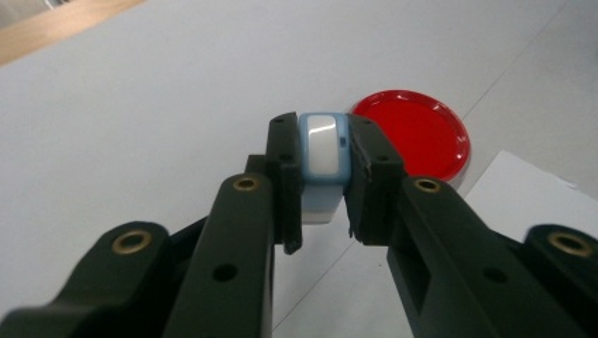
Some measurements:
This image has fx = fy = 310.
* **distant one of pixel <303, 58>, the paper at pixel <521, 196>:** pixel <303, 58>
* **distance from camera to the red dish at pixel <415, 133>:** 7.7 inches
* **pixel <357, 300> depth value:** 6.1 inches
